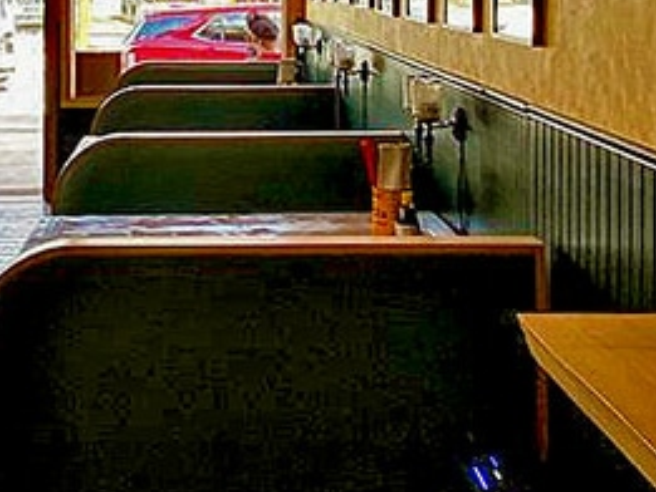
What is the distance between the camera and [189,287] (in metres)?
2.95

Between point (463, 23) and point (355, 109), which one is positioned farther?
point (355, 109)

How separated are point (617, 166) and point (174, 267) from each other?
88cm

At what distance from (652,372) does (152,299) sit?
138 centimetres

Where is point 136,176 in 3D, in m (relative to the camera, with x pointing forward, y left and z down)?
(5.00, 0.65, -0.24)

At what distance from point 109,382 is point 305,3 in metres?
7.06

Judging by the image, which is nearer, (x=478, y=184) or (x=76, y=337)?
(x=76, y=337)

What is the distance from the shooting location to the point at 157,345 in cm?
297

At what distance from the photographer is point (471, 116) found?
4.30 metres

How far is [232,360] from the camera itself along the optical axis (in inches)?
117

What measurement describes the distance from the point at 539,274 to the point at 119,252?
2.71 ft

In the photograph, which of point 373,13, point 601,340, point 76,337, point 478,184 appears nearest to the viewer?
point 601,340

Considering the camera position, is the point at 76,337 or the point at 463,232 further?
the point at 463,232

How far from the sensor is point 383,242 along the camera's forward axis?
9.71 feet

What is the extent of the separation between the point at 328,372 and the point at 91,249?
536 millimetres

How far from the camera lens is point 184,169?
4.98 metres

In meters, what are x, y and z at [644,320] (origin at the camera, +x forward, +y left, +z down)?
(2.05, -0.42, 0.10)

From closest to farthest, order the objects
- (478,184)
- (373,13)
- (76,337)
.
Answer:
1. (76,337)
2. (478,184)
3. (373,13)

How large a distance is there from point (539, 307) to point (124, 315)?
82 cm

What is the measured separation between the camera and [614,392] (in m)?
1.69

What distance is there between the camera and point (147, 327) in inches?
117

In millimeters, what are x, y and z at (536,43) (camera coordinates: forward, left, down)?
(3554, -493, -483)

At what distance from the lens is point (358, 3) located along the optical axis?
6811mm
